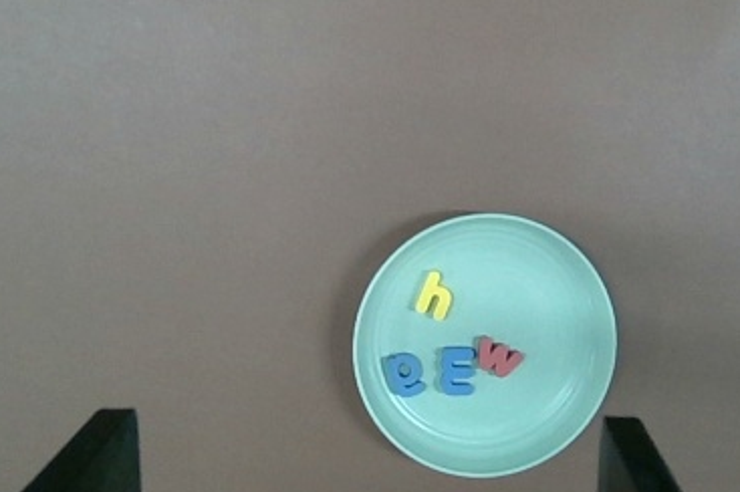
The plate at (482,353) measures 20 centimetres across.
